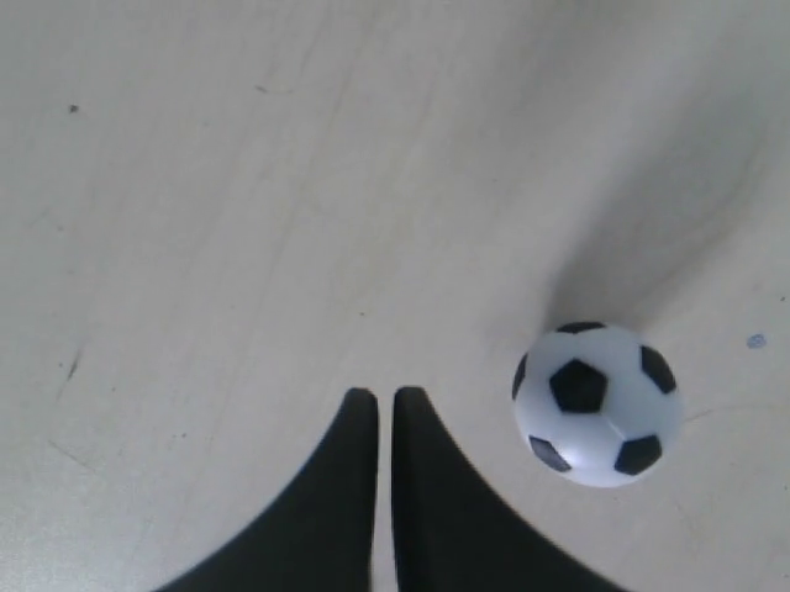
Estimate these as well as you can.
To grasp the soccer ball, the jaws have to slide right.
